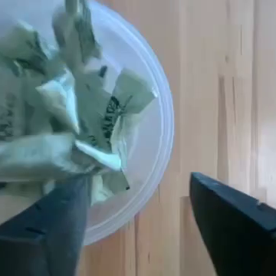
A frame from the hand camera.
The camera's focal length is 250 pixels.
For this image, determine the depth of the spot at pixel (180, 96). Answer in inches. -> 8.9in, roughly.
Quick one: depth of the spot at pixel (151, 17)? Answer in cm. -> 20.9cm or so.
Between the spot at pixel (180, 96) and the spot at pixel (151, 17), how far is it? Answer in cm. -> Roughly 7.1cm.
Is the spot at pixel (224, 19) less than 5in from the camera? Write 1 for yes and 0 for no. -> 0
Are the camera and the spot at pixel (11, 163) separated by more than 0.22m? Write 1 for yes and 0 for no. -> 0
